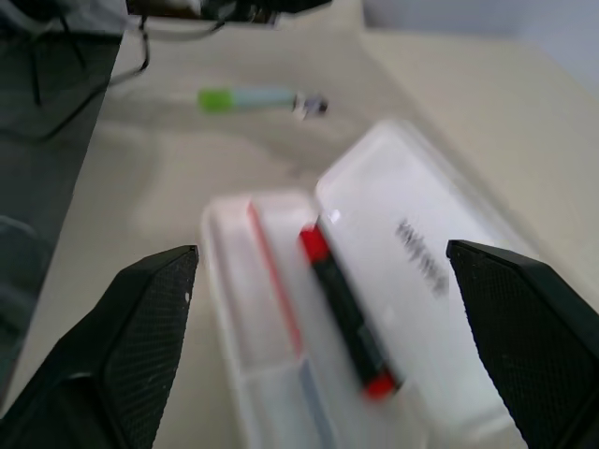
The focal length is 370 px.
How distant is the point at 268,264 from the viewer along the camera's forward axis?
0.26 meters

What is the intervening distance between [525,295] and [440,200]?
170 mm

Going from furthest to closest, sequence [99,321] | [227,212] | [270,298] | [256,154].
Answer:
[256,154] > [227,212] > [270,298] > [99,321]

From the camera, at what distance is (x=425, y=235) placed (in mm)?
231

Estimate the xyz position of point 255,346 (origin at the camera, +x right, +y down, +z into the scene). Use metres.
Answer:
(-0.024, 0.071, 0.215)

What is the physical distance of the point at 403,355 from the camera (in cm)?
21.8

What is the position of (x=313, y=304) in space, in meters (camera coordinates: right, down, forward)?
(0.011, 0.052, 0.241)

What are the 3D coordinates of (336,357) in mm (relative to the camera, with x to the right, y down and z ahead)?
(23, 78, 217)

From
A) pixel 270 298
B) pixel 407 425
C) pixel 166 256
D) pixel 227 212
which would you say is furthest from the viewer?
pixel 227 212

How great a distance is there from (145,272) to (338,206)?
0.22m

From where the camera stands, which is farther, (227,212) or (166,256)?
(227,212)

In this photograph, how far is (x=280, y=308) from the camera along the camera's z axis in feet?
0.77

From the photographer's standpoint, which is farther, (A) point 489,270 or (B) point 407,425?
(B) point 407,425

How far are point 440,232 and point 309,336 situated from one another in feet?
0.33

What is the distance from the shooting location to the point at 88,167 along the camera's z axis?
324 millimetres

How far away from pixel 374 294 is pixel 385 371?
5.5 cm

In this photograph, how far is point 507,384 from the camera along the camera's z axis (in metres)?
0.07

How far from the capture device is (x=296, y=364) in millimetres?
210

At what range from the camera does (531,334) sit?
68 millimetres

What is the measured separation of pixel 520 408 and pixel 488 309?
2.0 cm

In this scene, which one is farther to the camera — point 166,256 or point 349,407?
point 349,407

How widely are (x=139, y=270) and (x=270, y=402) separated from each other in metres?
0.15

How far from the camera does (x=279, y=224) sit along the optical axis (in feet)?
0.95
